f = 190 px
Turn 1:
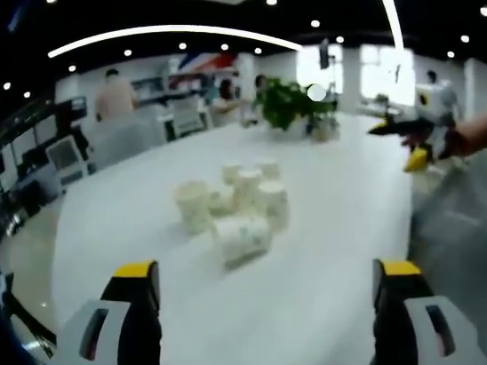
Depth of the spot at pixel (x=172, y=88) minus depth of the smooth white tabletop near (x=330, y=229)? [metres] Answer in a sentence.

Compared with the smooth white tabletop near (x=330, y=229), the spot at pixel (x=172, y=88) is farther from the lens by 4.11 m.

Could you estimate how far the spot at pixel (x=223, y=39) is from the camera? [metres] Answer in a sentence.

The camera depth at the spot at pixel (x=223, y=39) is 4.59 m.

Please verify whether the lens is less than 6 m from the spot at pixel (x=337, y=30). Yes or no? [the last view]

yes

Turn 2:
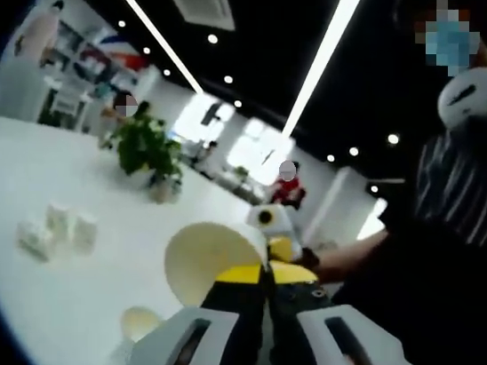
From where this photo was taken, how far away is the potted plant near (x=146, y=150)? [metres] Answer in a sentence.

Looking through the camera, the potted plant near (x=146, y=150) is about 0.68 m away.

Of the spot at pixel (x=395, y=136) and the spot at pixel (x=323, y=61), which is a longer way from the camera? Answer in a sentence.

Given the spot at pixel (x=395, y=136) and the spot at pixel (x=323, y=61), the farther one from the lens is the spot at pixel (x=395, y=136).

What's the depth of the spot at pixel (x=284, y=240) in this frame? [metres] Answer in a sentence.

The z-distance from the camera to the spot at pixel (x=284, y=240) is 0.18 m.

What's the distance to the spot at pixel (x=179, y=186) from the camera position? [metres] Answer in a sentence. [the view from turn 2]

The spot at pixel (x=179, y=186) has a depth from the camera of 0.90 m.

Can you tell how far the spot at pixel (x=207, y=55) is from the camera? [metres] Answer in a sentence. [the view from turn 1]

The camera sees the spot at pixel (x=207, y=55) at a depth of 4.73 m.

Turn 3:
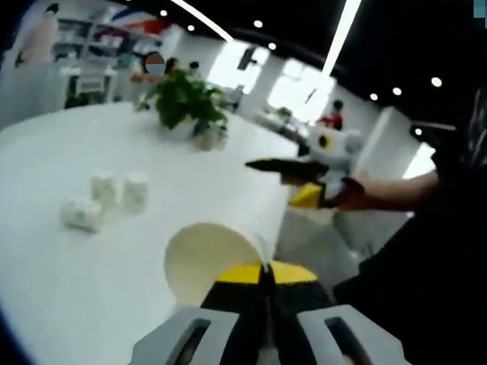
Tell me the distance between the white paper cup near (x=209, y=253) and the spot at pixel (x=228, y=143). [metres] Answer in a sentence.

The distance from the white paper cup near (x=209, y=253) to the spot at pixel (x=228, y=143) is 0.99 m.

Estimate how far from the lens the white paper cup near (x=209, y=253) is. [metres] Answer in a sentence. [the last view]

Seen from the camera, the white paper cup near (x=209, y=253) lies at a depth of 0.11 m.

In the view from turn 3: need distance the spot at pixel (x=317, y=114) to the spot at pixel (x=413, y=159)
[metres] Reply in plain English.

Straight-line distance, the spot at pixel (x=317, y=114) to the spot at pixel (x=413, y=159): 3.13 m.

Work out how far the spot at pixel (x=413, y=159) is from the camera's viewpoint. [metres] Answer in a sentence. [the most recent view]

The depth of the spot at pixel (x=413, y=159) is 3.65 m.

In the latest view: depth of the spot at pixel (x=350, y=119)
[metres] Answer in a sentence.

The camera sees the spot at pixel (x=350, y=119) at a depth of 4.44 m.

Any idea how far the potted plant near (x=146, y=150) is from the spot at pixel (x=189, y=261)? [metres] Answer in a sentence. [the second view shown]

The distance from the potted plant near (x=146, y=150) to the spot at pixel (x=189, y=261) is 0.70 m.

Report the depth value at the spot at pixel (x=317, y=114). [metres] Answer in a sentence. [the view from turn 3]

The photo places the spot at pixel (x=317, y=114) at a depth of 4.69 m.

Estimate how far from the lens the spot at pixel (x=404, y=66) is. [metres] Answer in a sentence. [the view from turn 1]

From the lens, the spot at pixel (x=404, y=66) is about 2.73 m away.

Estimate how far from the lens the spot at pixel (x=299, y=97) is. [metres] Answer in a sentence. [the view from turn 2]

The depth of the spot at pixel (x=299, y=97) is 2.91 m.

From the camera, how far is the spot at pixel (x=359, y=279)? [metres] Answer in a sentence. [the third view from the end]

The spot at pixel (x=359, y=279) lies at roughly 0.22 m from the camera.

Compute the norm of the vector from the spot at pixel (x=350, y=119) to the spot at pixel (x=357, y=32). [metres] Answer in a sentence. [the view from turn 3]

The spot at pixel (x=350, y=119) and the spot at pixel (x=357, y=32) sit about 2.78 m from each other.

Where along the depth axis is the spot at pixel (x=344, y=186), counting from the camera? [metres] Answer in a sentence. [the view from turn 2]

The camera's distance to the spot at pixel (x=344, y=186) comes out to 5.02 m.

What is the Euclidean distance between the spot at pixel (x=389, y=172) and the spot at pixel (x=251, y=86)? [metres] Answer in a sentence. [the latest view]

Taking depth into account, the spot at pixel (x=389, y=172) and the spot at pixel (x=251, y=86) are 4.59 m apart.

